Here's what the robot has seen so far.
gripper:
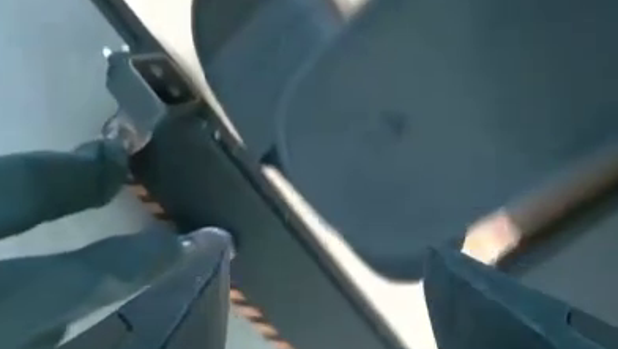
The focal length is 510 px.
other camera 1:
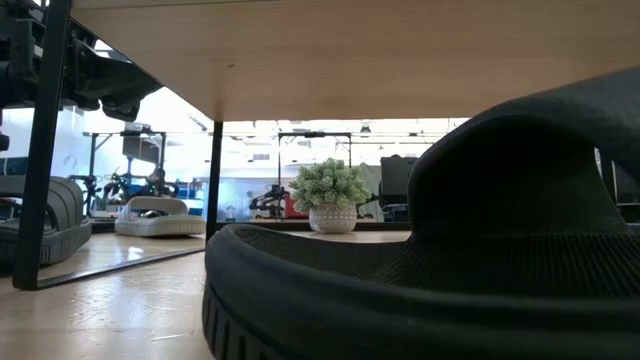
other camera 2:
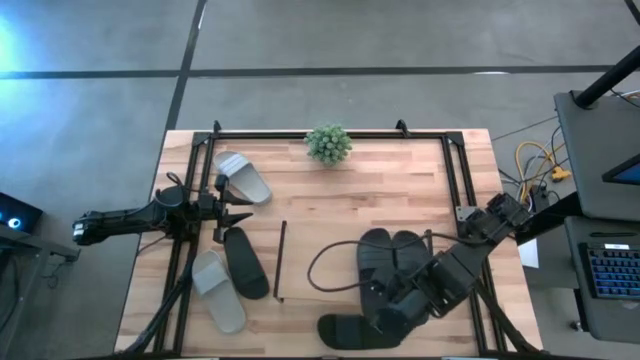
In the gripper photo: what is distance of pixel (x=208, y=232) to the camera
1.33 m.
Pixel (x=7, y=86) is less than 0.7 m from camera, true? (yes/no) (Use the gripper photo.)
No.
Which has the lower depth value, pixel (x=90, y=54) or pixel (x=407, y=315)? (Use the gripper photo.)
Pixel (x=407, y=315).
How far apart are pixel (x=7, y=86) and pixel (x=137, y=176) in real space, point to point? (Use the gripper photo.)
0.48 m.
